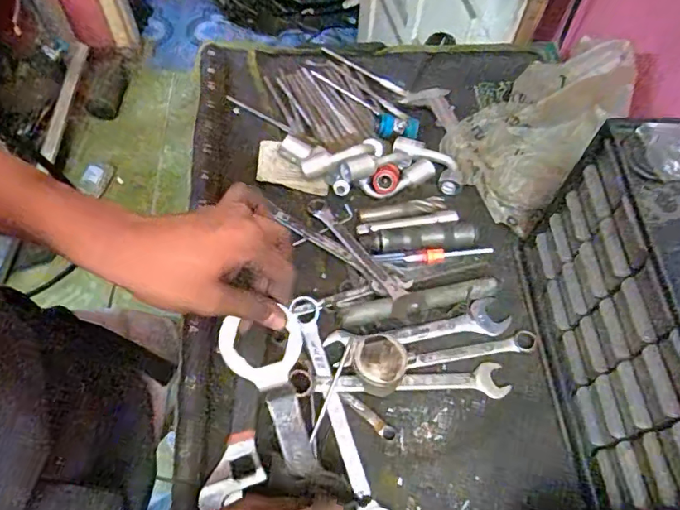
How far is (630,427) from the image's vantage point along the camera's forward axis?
41.7 cm

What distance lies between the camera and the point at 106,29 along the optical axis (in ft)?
4.882

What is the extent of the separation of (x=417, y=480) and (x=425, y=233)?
0.848 feet

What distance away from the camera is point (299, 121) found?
67.9 cm

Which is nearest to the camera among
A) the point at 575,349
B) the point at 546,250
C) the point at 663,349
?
the point at 663,349

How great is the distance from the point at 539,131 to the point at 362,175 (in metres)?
0.226

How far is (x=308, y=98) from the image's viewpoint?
0.696m

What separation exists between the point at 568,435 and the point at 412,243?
0.247 meters

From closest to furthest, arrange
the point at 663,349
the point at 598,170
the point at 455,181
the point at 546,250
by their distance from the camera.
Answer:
the point at 663,349 → the point at 598,170 → the point at 546,250 → the point at 455,181

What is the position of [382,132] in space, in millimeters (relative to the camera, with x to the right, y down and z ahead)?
(55, -160, 675)

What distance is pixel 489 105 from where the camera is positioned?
68.9cm

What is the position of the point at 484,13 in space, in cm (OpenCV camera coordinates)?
(23.8, -39.9, 85.7)

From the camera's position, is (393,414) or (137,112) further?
(137,112)

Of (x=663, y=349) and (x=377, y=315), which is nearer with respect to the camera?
(x=663, y=349)

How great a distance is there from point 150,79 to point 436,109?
128.4 cm

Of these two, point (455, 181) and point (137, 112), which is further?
point (137, 112)

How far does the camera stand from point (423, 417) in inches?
20.32

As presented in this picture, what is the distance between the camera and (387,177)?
0.611m

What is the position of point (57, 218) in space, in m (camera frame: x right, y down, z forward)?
(-0.175, -0.022, 0.321)

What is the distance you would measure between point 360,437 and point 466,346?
148 millimetres

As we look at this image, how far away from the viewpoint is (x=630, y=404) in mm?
412

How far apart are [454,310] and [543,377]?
112 millimetres

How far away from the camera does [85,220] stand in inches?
12.90
